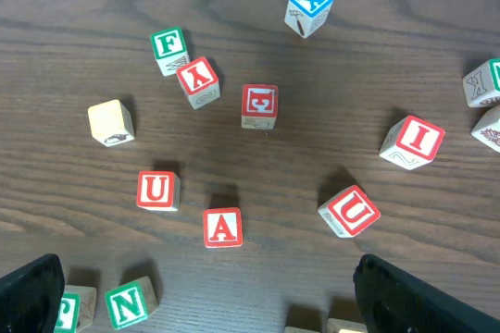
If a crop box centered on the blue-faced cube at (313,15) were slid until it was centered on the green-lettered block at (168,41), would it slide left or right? left
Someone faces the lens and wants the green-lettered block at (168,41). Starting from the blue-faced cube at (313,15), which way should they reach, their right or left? right
